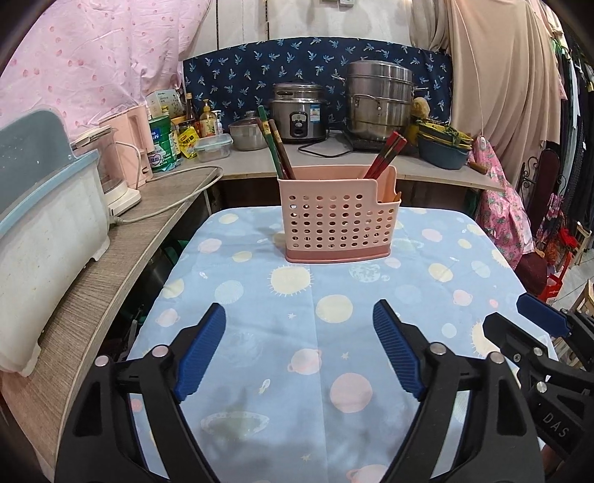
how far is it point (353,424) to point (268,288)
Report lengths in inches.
8.8 inches
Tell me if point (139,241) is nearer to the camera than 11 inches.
no
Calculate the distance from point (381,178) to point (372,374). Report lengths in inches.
11.8 inches
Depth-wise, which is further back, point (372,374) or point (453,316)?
point (453,316)
